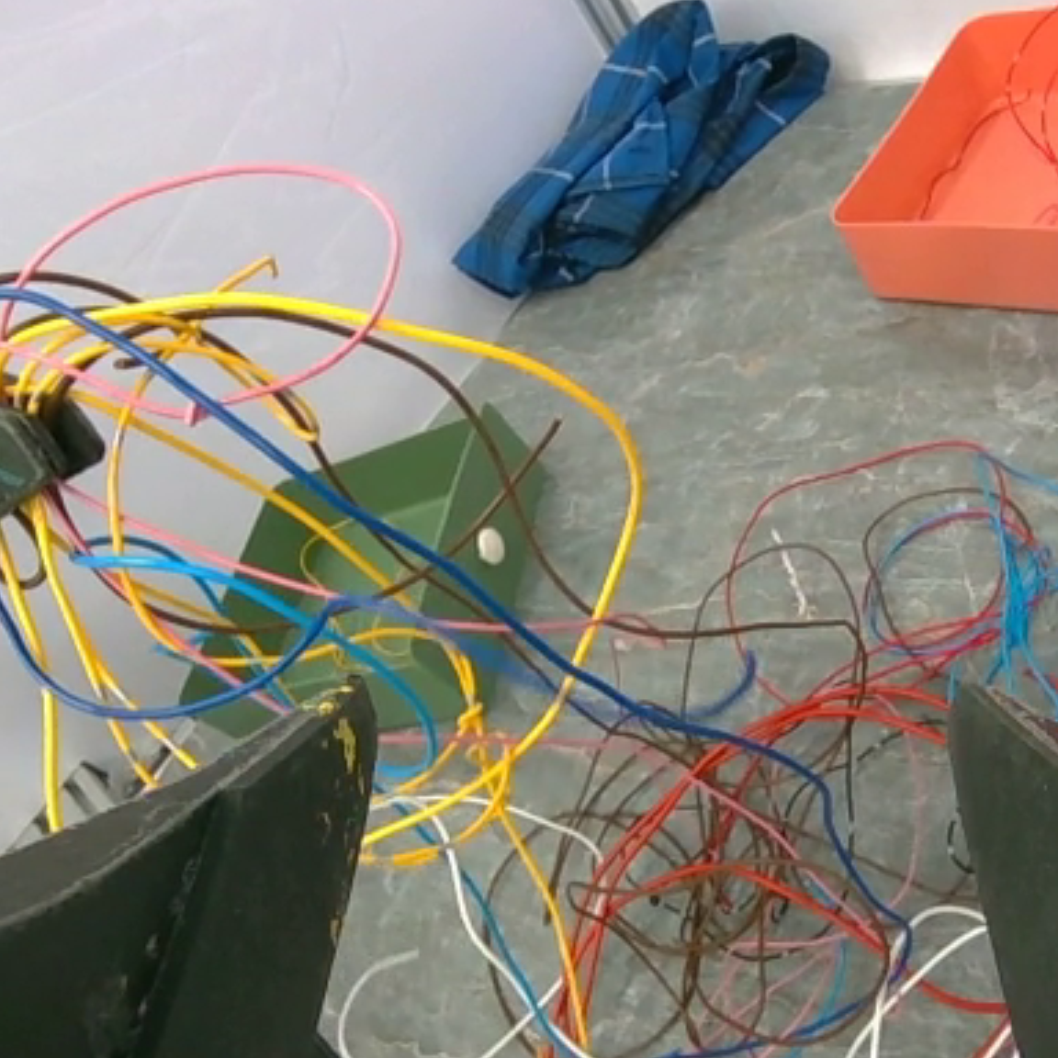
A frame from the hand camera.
the green tray located at x=409, y=491 distance from lens:
28.9 inches
the blue checked cloth located at x=684, y=106 depth from viewpoint:
30.8 inches
estimated 3D distance, the green tray located at x=409, y=491 to the blue checked cloth located at x=684, y=106:
13.6 inches
